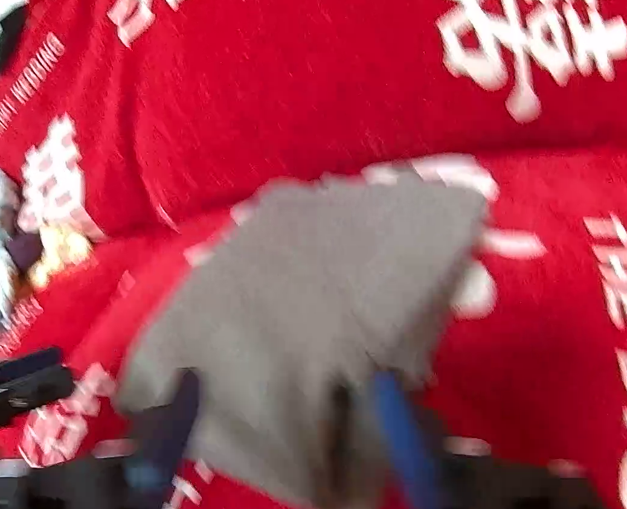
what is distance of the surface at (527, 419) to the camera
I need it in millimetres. 150 mm
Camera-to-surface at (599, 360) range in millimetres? 152 mm
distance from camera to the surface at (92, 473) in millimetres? 60 mm
